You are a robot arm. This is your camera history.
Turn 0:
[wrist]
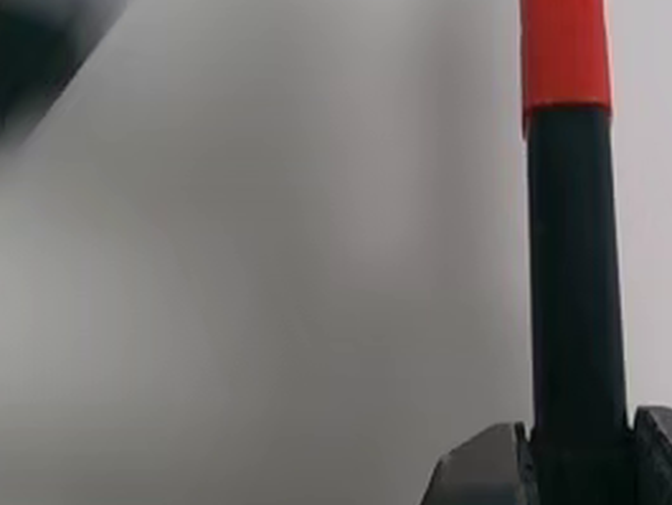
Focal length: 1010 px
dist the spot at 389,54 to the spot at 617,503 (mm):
113
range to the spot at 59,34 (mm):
175
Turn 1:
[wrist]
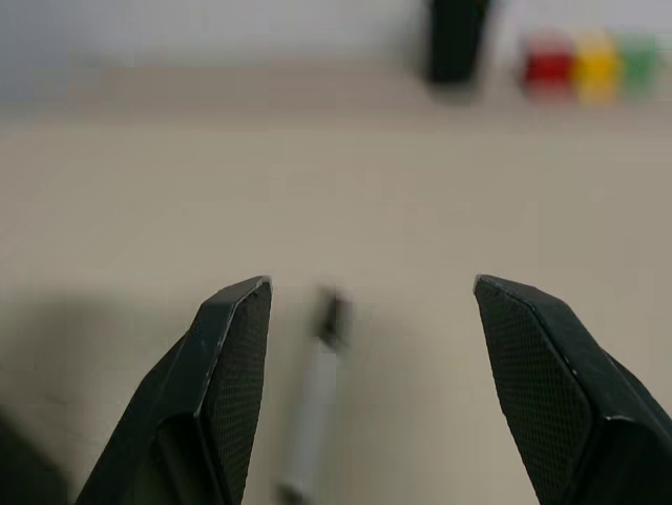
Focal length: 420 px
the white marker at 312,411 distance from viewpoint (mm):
180
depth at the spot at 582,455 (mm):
60
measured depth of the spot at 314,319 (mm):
220
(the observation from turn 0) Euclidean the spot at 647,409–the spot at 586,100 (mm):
39
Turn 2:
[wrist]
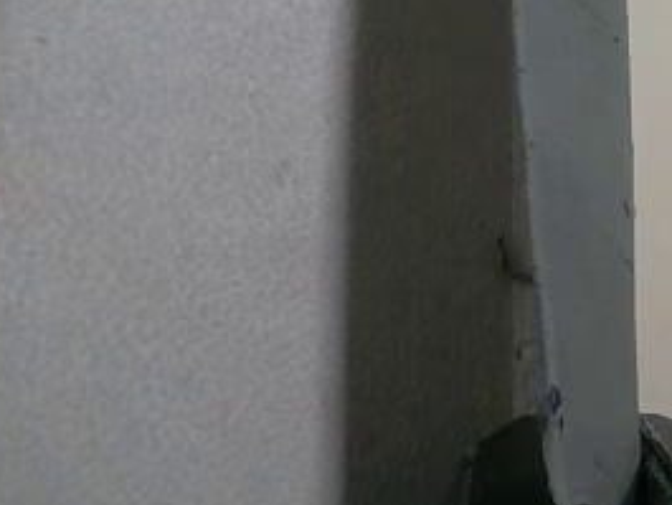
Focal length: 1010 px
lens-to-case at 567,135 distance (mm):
90
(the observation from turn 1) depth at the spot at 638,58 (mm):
430
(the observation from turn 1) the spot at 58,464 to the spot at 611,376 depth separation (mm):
107
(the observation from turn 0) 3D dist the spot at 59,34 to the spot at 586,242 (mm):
106
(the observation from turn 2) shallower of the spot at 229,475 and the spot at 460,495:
spot at 460,495
